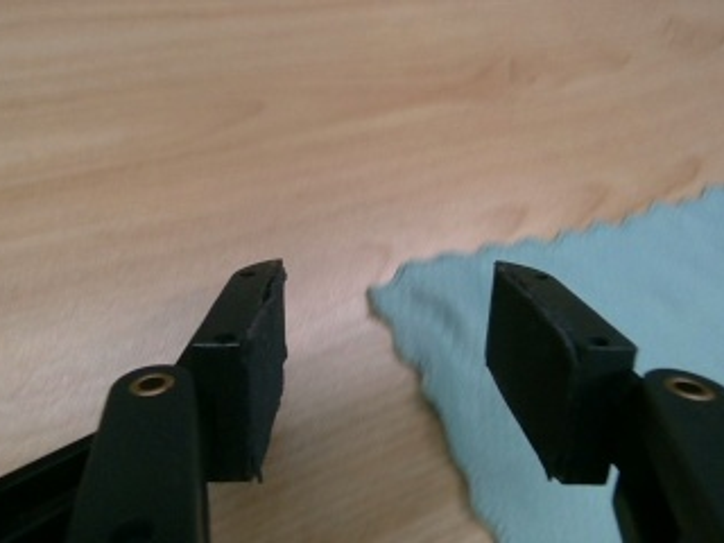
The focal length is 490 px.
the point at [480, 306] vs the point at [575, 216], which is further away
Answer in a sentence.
Between the point at [480, 306] and the point at [575, 216], the greater distance from the camera belongs to the point at [575, 216].

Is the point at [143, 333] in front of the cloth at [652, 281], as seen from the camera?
Yes.

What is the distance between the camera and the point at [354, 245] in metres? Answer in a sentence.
The range from the camera to the point at [354, 245] is 0.142 m.

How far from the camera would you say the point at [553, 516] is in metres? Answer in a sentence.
In camera coordinates, the point at [553, 516] has a depth of 0.117 m.

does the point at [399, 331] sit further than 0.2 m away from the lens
No.

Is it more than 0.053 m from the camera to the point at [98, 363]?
Yes.

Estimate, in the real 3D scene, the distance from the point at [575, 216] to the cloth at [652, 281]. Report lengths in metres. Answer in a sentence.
The point at [575, 216] and the cloth at [652, 281] are 0.031 m apart.

